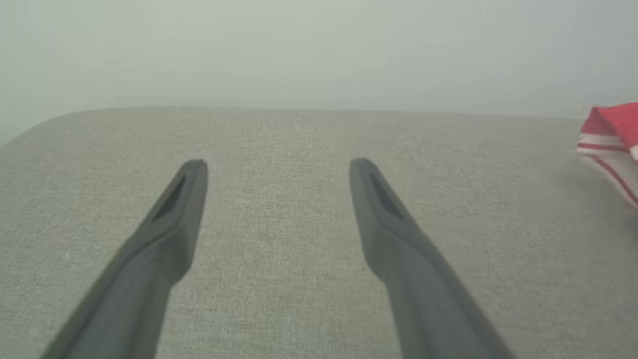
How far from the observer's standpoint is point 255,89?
0.605m

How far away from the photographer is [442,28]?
542 millimetres

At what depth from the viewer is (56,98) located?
2.049 feet

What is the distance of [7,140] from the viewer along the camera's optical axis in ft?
2.246

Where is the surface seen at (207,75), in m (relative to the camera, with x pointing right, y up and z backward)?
(-0.191, 0.177, -0.593)

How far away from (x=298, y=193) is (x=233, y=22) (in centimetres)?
37.2

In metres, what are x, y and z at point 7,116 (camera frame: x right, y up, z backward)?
(-0.621, 0.123, -0.651)

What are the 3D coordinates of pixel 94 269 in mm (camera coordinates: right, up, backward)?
(-148, -60, -232)

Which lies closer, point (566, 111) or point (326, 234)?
point (326, 234)

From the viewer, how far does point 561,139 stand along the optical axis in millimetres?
391

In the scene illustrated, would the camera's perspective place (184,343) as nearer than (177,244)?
No

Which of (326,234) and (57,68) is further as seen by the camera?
(57,68)

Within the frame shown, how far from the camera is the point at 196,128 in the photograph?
0.392 meters

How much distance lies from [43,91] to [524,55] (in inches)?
32.83

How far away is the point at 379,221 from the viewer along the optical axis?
0.084m

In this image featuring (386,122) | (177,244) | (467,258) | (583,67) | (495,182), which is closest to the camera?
(177,244)

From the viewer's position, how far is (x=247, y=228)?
0.263 meters

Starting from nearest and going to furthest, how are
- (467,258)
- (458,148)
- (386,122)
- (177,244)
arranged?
1. (177,244)
2. (467,258)
3. (458,148)
4. (386,122)

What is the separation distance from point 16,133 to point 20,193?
529 mm

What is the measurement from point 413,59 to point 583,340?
45.5cm

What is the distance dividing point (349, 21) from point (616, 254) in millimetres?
432

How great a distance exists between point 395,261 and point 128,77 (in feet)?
2.153

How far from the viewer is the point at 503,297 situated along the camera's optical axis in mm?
228
